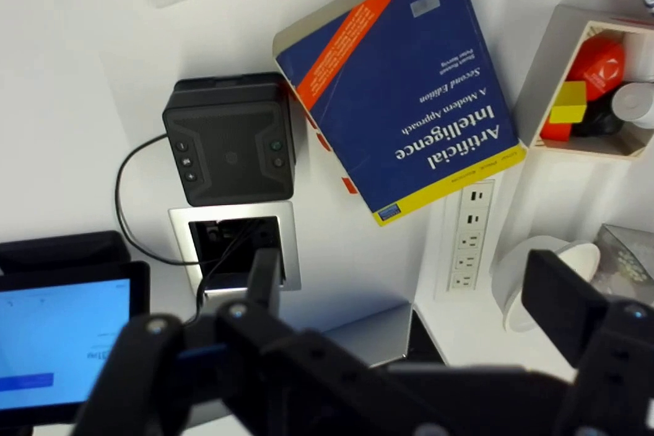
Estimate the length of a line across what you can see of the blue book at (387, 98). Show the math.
Actual size ≈ 18.4 cm
Edge pixels: (318, 131), (488, 52)
Apparent size = √((488 - 318)² + (131 - 52)²) = 187 px
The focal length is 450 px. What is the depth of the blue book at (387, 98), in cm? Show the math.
Depth = focal length × actual size / apparent size = 450 × 18.4 / 187 = 44.3 cm
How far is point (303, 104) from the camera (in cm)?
46.6
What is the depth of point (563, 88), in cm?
46.2
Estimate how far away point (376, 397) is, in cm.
7.8
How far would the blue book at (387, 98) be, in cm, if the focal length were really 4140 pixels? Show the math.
Depth = focal length × actual size / apparent size = 4140 × 18.4 / 187 = 407.4 cm
